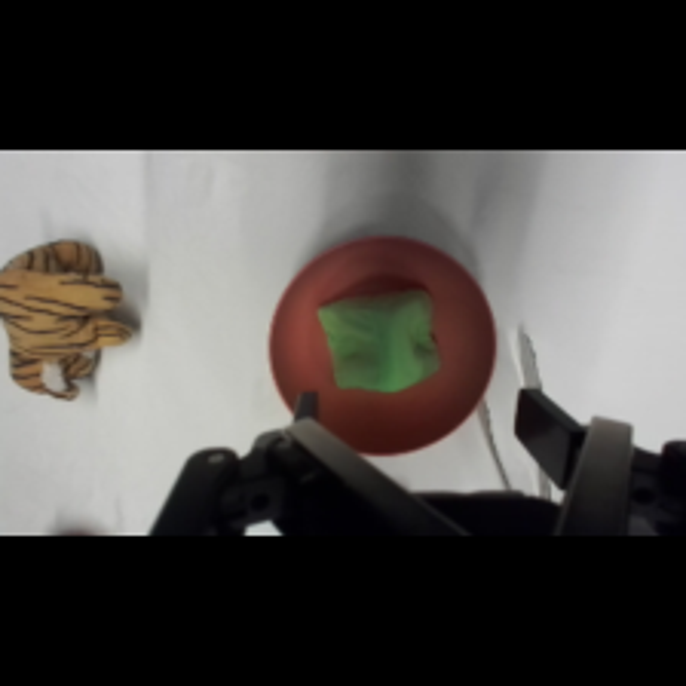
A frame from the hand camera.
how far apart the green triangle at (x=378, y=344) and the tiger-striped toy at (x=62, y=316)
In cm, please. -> 24.5 cm
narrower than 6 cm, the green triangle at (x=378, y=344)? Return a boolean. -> false
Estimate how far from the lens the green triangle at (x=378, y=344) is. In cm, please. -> Roughly 30.6 cm.
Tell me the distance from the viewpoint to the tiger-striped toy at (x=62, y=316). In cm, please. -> About 28.2 cm from the camera.
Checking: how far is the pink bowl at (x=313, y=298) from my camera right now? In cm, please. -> It's about 32.2 cm away.
